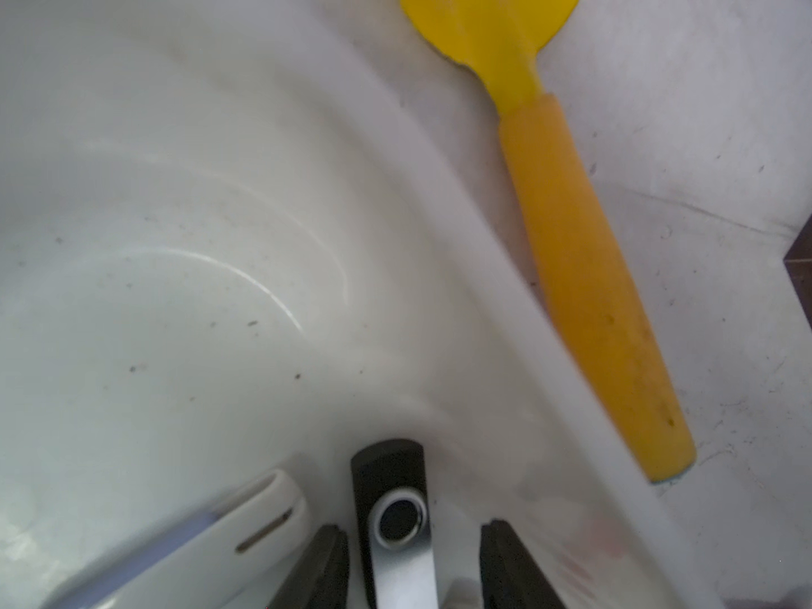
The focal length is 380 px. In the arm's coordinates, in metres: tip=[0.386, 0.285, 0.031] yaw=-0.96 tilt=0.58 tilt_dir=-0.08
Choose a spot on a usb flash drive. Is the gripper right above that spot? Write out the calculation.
Usb flash drive: at (395, 542)
Spot straight below the gripper: (411, 539)
Error right in the picture ≈ -0.004 m
Error up in the picture ≈ -0.001 m
Picture right, in the arm's axes = (cos(yaw), sin(yaw)) = (cos(-0.96), sin(-0.96)) = (0.574, -0.819)
Picture up, in the arm's axes = (-sin(yaw), cos(yaw)) = (0.819, 0.574)
Move = error right × picture right + error up × picture up = -0.004 × (0.574, -0.819) + (-0.001) × (0.819, 0.574) = (-0.003, 0.003) m
Target = tip + move = (0.386, 0.285) + (-0.003, 0.003) = (0.383, 0.288) m
Length of the move = √((-0.003)² + 0.003²) = 0.004 m
Lined up (within 0.02 m)? 0.004 < 0.02, so yes
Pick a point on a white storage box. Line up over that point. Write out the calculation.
White storage box: at (171, 232)
Spot straight below the gripper: (411, 539)
Error right in the picture ≈ -0.053 m
Error up in the picture ≈ 0.070 m
Picture right, in the arm's axes = (cos(yaw), sin(yaw)) = (cos(-0.96), sin(-0.96)) = (0.574, -0.819)
Picture up, in the arm's axes = (-sin(yaw), cos(yaw)) = (0.819, 0.574)
Move = error right × picture right + error up × picture up = -0.053 × (0.574, -0.819) + 0.070 × (0.819, 0.574) = (0.027, 0.084) m
Target = tip + move = (0.386, 0.285) + (0.027, 0.084) = (0.413, 0.369) m
Length of the move = √(0.027² + 0.084²) = 0.088 m
Lined up already (within 0.02 m)? 0.088 ≥ 0.02, so no
